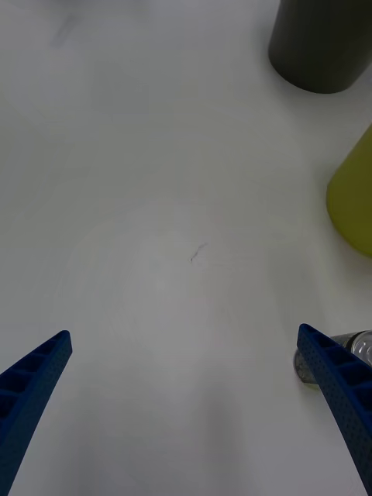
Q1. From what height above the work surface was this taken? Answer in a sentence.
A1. The camera is at 31.4 cm.

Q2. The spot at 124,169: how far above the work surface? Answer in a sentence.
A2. It's 0.0 cm up.

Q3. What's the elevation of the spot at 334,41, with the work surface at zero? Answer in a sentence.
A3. Its height is 8.5 cm.

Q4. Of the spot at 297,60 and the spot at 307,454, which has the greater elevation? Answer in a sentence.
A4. It's the spot at 297,60.

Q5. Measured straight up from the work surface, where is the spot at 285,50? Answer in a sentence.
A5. It's 3.9 cm up.

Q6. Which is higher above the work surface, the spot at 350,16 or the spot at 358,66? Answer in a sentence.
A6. It's the spot at 350,16.

